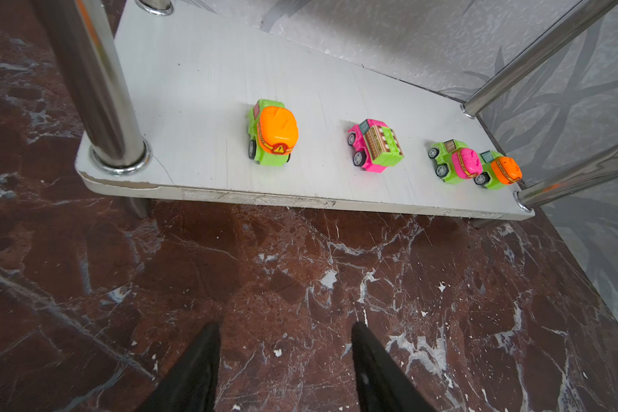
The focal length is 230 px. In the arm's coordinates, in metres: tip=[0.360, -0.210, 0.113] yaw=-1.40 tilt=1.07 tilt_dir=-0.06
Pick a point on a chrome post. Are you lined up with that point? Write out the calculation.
Chrome post: pixel (74, 20)
Where the gripper would land if lowered vertically: (234, 348)
Offset right in the picture ≈ -0.091 m
Offset up in the picture ≈ 0.082 m
Picture right, in the arm's axes = (cos(yaw), sin(yaw)) = (cos(-1.40), sin(-1.40)) = (0.170, -0.985)
Picture up, in the arm's axes = (-sin(yaw), cos(yaw)) = (0.985, 0.170)
Move = offset right × picture right + offset up × picture up = -0.091 × (0.170, -0.985) + 0.082 × (0.985, 0.170) = (0.065, 0.104) m
New position = tip + move = (0.360, -0.210) + (0.065, 0.104) = (0.425, -0.106) m
Distance to move = √(0.065² + 0.104²) = 0.123 m
Lined up (within 0.02 m)? 0.123 ≥ 0.02, so no
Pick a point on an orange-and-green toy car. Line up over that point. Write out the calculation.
Orange-and-green toy car: pixel (501, 174)
Where the gripper would land if lowered vertically: (234, 348)
Offset right in the picture ≈ 0.271 m
Offset up in the picture ≈ 0.160 m
Picture right, in the arm's axes = (cos(yaw), sin(yaw)) = (cos(-1.40), sin(-1.40)) = (0.170, -0.985)
Picture up, in the arm's axes = (-sin(yaw), cos(yaw)) = (0.985, 0.170)
Move = offset right × picture right + offset up × picture up = 0.271 × (0.170, -0.985) + 0.160 × (0.985, 0.170) = (0.204, -0.240) m
New position = tip + move = (0.360, -0.210) + (0.204, -0.240) = (0.564, -0.450) m
Distance to move = √(0.204² + (-0.240)²) = 0.315 m
Lined up to begin with (within 0.02 m)? 0.315 ≥ 0.02, so no
